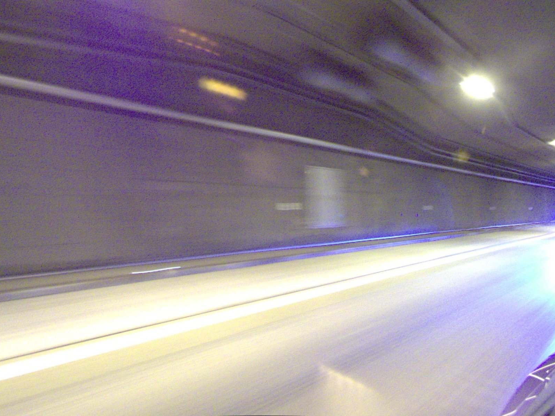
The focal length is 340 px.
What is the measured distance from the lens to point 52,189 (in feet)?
21.3

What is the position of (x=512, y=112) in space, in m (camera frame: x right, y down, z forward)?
(9.12, -3.58, 13.72)

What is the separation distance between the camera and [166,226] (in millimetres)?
8089

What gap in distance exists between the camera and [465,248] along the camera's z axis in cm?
1245

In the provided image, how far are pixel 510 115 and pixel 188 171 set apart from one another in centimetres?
1267

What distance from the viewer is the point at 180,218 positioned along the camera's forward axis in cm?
837

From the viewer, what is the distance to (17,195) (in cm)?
607

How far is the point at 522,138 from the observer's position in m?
18.3

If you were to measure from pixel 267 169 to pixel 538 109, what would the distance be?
10.8 meters

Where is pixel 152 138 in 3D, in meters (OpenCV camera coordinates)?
(-2.93, -1.56, 7.90)

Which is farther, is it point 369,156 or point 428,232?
point 428,232

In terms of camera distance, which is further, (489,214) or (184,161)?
(489,214)

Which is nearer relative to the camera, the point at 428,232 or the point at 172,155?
the point at 172,155

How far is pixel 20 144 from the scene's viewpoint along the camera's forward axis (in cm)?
613

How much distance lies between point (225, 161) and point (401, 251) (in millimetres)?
6428

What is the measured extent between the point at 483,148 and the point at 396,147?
8509 millimetres

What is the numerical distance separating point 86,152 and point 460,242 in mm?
13650

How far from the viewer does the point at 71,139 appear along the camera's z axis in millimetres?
6726

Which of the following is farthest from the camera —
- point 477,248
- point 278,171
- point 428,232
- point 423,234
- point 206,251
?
point 428,232

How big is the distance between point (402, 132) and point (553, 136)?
29.6ft

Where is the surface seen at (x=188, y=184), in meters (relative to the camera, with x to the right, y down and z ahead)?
(-2.25, -0.56, 8.53)

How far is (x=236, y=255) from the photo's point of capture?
9024mm

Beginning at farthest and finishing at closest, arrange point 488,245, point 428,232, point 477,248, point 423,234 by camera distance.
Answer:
point 428,232
point 423,234
point 488,245
point 477,248
